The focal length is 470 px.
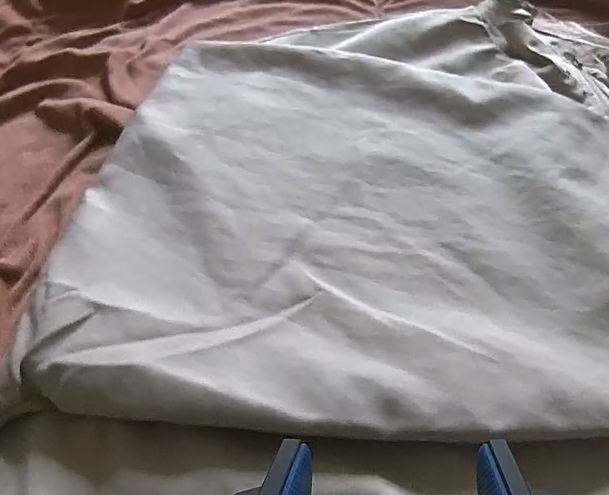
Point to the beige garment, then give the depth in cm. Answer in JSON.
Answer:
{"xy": [425, 229], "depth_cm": 20.1}

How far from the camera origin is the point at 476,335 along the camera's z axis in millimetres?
158

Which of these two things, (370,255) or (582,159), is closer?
(370,255)

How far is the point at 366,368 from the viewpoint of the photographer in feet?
0.49

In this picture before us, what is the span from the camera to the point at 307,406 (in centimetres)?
13.9

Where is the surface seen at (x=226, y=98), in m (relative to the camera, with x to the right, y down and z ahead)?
(-0.050, -0.092, 0.275)

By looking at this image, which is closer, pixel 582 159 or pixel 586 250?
pixel 586 250

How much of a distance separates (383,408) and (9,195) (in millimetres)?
265

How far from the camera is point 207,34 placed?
1.271ft

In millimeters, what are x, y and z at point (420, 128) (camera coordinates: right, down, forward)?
(63, -69, 253)

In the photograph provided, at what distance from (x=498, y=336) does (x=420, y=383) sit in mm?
38

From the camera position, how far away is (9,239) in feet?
0.75

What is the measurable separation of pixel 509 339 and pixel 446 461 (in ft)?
0.17

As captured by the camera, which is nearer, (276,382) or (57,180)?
(276,382)

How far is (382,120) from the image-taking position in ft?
0.85

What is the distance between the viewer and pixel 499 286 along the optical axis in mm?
175

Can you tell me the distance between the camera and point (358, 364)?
0.15m

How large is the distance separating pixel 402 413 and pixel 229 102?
0.21 m
